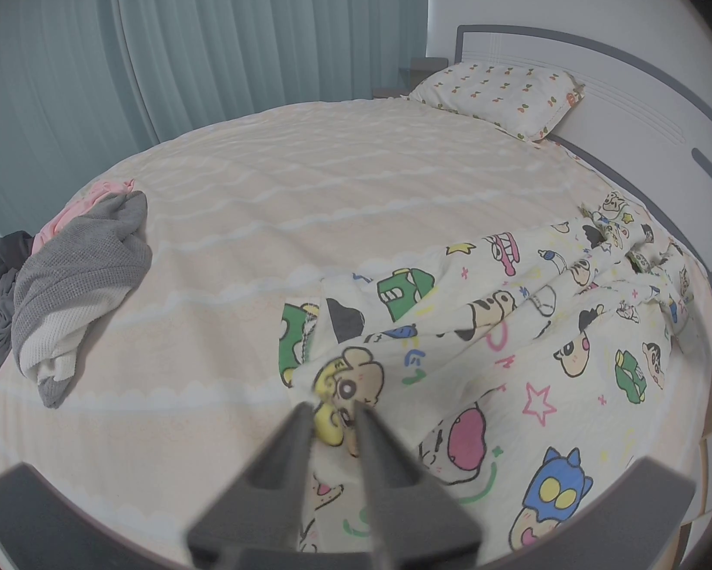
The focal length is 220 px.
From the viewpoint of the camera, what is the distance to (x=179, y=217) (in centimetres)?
22.8

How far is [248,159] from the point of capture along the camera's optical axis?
355 mm

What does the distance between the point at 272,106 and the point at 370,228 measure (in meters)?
1.35

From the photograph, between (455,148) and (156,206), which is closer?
(156,206)

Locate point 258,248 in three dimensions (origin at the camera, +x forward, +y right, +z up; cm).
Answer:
(18.3, -8.5, 3.2)

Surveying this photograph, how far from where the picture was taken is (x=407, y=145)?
372 mm

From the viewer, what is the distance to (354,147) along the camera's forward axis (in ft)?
1.19

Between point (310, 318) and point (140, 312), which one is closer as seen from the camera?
point (310, 318)

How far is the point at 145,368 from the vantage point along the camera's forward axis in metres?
0.11

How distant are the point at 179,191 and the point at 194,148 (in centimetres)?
36.0

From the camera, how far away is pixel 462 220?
219 mm

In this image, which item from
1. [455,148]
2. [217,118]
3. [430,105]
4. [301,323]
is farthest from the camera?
[217,118]

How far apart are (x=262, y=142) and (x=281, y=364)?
0.53m

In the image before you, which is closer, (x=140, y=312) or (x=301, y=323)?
(x=301, y=323)

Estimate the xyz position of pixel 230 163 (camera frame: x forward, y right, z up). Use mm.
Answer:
(332, -219, 217)

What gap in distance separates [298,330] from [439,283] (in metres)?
0.09

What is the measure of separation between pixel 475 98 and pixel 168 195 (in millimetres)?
986

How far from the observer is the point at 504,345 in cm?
10.4

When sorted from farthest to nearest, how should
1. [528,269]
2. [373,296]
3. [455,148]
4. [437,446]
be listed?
[455,148] → [528,269] → [373,296] → [437,446]

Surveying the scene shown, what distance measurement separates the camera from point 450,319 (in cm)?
11.4

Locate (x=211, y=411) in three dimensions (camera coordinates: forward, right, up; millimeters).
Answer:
(100, -79, -71)

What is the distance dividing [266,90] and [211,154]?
932 mm

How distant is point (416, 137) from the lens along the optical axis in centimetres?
41.6
